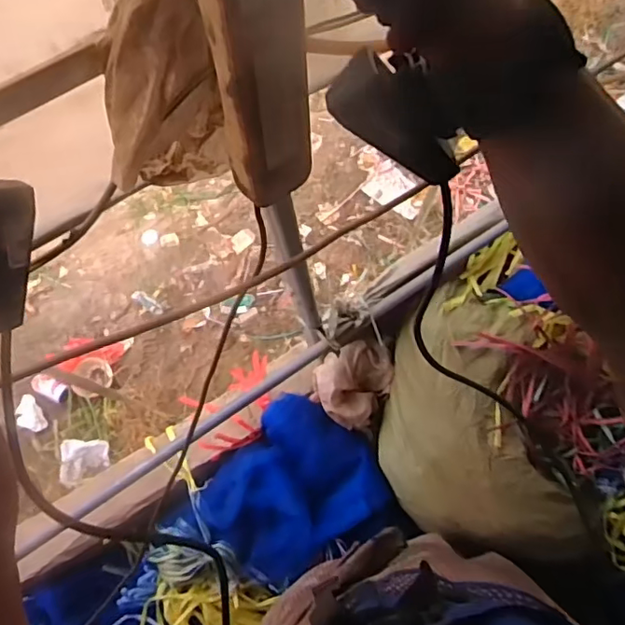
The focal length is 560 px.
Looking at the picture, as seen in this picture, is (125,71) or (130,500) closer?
(125,71)

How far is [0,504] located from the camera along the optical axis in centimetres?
26.0

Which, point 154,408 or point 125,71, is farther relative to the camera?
point 154,408

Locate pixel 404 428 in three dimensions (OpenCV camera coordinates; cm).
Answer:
(19.6, 24.8, 119.8)

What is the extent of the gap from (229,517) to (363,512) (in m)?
0.303

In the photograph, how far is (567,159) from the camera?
0.243 metres

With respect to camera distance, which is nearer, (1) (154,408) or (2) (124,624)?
(2) (124,624)

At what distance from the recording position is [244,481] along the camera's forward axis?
49.82 inches

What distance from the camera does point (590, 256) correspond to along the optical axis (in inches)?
10.46

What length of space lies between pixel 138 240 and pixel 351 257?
2.743 ft

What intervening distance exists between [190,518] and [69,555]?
0.281 meters

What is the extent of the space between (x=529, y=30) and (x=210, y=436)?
1192 mm

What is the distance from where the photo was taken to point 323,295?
2073 mm

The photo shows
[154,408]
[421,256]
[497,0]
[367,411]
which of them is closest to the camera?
[497,0]

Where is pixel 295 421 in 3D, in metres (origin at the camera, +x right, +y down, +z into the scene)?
(-0.040, 0.254, 1.312)

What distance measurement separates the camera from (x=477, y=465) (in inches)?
43.92

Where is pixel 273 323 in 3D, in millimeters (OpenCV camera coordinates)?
(-135, 37, 1959)

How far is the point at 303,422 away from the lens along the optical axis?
131.2cm

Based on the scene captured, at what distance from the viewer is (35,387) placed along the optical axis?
188.6 cm

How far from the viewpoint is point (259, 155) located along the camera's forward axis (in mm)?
408

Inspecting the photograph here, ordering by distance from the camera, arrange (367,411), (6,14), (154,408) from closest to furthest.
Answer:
1. (6,14)
2. (367,411)
3. (154,408)

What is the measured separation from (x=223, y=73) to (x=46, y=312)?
1.913 meters

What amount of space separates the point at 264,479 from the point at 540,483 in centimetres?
60.1
